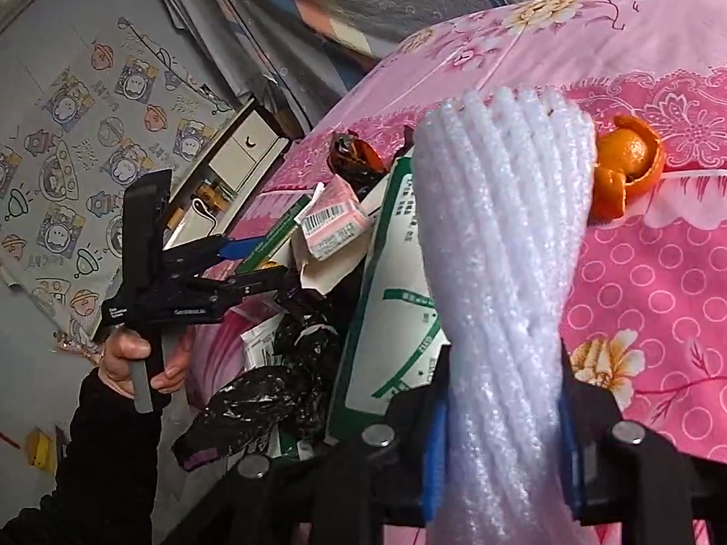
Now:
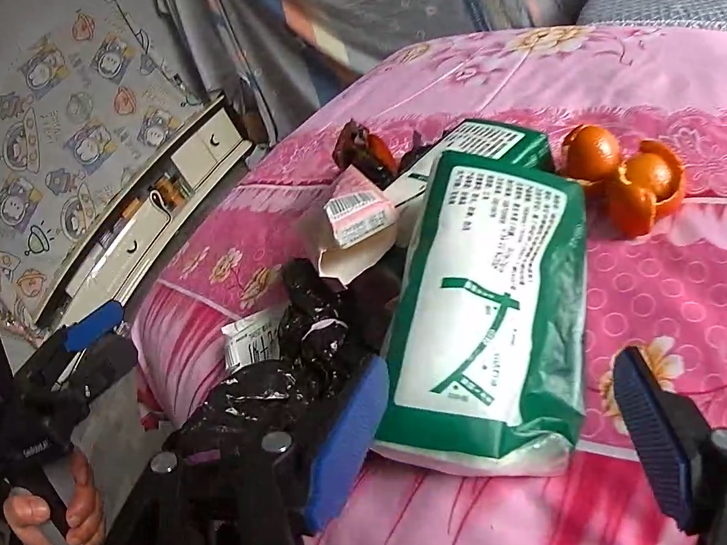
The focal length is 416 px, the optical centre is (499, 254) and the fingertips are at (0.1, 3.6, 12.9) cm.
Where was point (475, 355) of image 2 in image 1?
[411, 361]
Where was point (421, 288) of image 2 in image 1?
[369, 299]
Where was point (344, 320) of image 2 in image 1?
[332, 324]
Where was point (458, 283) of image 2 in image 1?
[397, 294]
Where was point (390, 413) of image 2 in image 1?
[339, 417]
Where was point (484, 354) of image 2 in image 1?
[421, 360]
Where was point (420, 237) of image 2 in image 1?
[374, 248]
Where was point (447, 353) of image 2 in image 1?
[387, 360]
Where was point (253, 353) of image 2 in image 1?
[266, 356]
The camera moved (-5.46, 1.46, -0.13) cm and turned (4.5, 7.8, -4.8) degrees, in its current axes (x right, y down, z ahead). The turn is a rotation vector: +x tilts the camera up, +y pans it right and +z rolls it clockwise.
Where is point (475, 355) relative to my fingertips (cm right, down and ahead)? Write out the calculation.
Same point in image 1: (411, 361)
Lens distortion: small
Corrected for the turn = (411, 361) rotated by (-4.5, -7.8, 4.8) degrees = (336, 391)
Parallax in x = 336 − 475 = -139 px
Pixels from centre = 336 − 499 = -163 px
Depth = (focal length × move right − pixels from centre × move ahead) ÷ parallax = (416 × (-5.46) − (-163) × (-0.13)) ÷ (-139) = (-2271.36 − 21.19) ÷ (-139) = -2292.55 ÷ (-139) = 16.5 cm
Right of the camera = (x − centre x) × depth ÷ focal length = (475 − 499) × 16.5 ÷ 416 = -1.0 cm
Down from the camera = (y − centre y) × depth ÷ focal length = (355 − 254) × 16.5 ÷ 416 = 4.0 cm
Offset = (right, down, depth) − fingertips = (-1.0, 4.0, 16.5) − (0.1, 3.6, 12.9) = (-1.1, 0.4, 3.6) cm
Between the fingers? no
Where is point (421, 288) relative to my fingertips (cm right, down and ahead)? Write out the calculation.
Same point in image 1: (369, 299)
Lens distortion: small
Corrected for the turn = (369, 299) rotated by (-4.5, -7.8, 4.8) degrees = (297, 322)
Parallax in x = 297 − 421 = -124 px
Pixels from centre = 297 − 499 = -202 px
Depth = (focal length × move right − pixels from centre × move ahead) ÷ parallax = (416 × (-5.46) − (-202) × (-0.13)) ÷ (-124) = (-2271.36 − 26.26) ÷ (-124) = -2297.62 ÷ (-124) = 18.5 cm
Right of the camera = (x − centre x) × depth ÷ focal length = (421 − 499) × 18.5 ÷ 416 = -3.5 cm
Down from the camera = (y − centre y) × depth ÷ focal length = (288 − 254) × 18.5 ÷ 416 = 1.5 cm
Offset = (right, down, depth) − fingertips = (-3.5, 1.5, 18.5) − (0.1, 3.6, 12.9) = (-3.6, -2.1, 5.6) cm
Between the fingers? no
